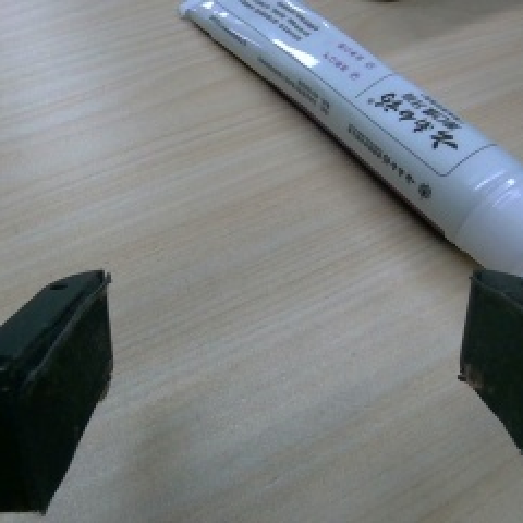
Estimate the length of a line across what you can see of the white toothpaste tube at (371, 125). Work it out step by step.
Actual span ≈ 2.9 cm
Opposite edges: (351, 151), (408, 83)
Span in pixels = sqrt((408 - 351)^2 + (151 - 83)^2) = 89 px
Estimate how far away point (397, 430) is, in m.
0.120
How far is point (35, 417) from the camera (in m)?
0.065
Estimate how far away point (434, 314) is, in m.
0.140
